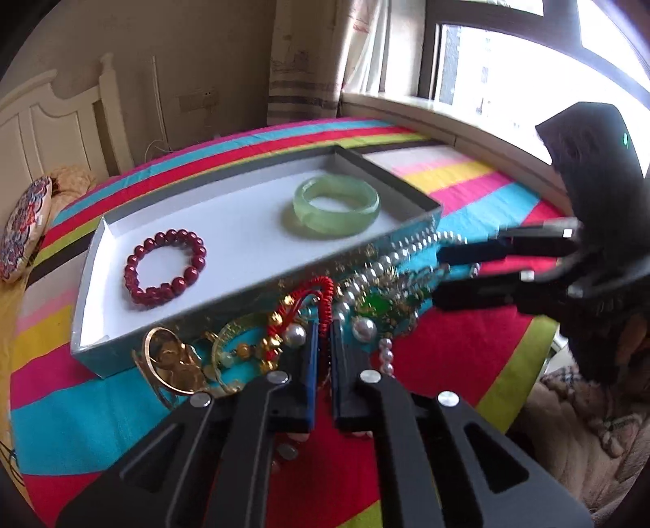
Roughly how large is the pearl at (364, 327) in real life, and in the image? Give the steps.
True size ~ 1.4 cm
Edge pixels: (362, 342), (366, 317)
Size in pixels = sqrt((366 - 362)**2 + (342 - 317)**2) = 25 px
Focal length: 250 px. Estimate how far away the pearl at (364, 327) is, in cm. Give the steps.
Depth = focal length * true size / size in pixels = 250 * 1.4 / 25 = 14.0 cm
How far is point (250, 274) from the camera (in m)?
0.17
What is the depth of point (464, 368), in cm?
12.4
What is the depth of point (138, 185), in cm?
29.4
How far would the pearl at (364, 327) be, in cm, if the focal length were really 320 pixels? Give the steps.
Depth = focal length * true size / size in pixels = 320 * 1.4 / 25 = 17.9 cm
